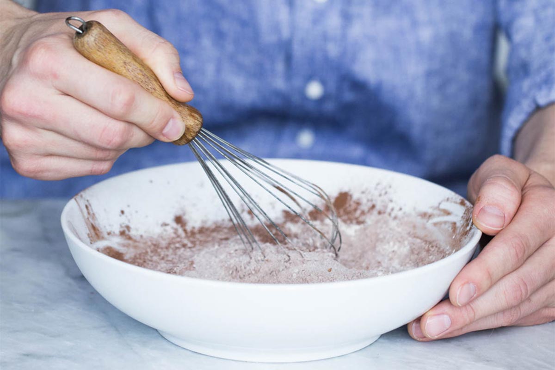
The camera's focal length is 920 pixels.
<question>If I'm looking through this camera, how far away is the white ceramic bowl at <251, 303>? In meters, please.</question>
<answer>0.505 m.</answer>
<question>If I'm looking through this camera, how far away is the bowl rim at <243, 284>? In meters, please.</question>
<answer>0.499 m.</answer>
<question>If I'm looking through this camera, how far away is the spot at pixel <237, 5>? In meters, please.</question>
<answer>0.857 m.</answer>
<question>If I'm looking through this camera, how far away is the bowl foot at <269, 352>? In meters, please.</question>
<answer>0.549 m.</answer>
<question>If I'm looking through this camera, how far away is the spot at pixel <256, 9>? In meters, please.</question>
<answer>0.854 m.</answer>
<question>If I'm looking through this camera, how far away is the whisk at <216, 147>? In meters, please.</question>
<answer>0.635 m.</answer>
